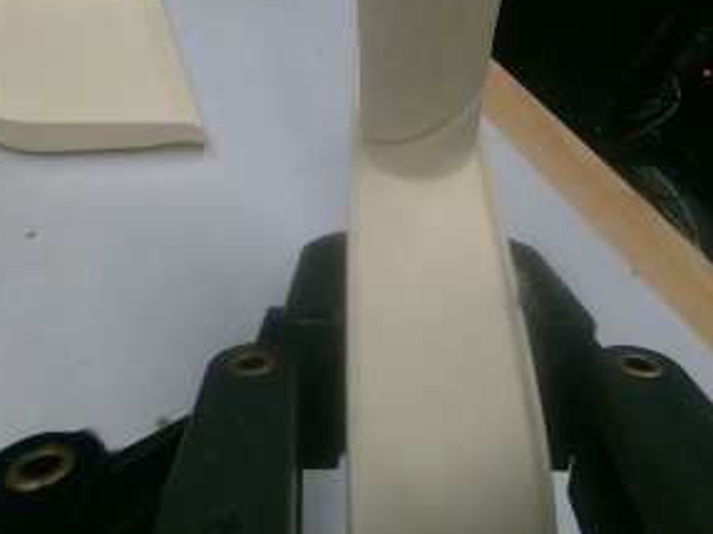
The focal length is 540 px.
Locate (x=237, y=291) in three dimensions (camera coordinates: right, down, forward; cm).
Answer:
(-4.8, 1.0, 22.0)

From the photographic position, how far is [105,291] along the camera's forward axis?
0.206 m

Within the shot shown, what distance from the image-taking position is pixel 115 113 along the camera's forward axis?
0.272 meters

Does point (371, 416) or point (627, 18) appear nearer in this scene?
point (371, 416)

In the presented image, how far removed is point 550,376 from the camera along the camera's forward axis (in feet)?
0.258

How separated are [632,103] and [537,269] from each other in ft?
5.661

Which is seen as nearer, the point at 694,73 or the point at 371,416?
the point at 371,416

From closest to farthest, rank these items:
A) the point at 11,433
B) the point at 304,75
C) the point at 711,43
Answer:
1. the point at 11,433
2. the point at 304,75
3. the point at 711,43

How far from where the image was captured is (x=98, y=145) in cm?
24.7

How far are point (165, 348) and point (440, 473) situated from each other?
0.497 ft

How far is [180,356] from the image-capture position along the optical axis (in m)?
0.196

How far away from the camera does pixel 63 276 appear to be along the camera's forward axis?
0.675 feet

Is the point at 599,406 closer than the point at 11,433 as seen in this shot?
Yes

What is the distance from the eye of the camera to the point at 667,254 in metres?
0.334

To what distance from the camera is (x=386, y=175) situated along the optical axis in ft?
0.336

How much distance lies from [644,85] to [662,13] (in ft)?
0.767

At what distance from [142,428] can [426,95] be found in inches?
5.56

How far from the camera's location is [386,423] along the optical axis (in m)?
0.072

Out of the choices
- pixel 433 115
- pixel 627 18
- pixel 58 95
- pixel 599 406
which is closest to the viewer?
pixel 599 406

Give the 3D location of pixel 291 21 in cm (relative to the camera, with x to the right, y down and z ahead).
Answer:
(-4.5, -17.4, 38.2)

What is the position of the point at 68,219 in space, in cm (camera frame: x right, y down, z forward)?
(-11.8, -1.9, 22.4)

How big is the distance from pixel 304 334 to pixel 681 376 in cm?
5.1

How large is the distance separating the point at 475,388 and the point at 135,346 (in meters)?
0.154
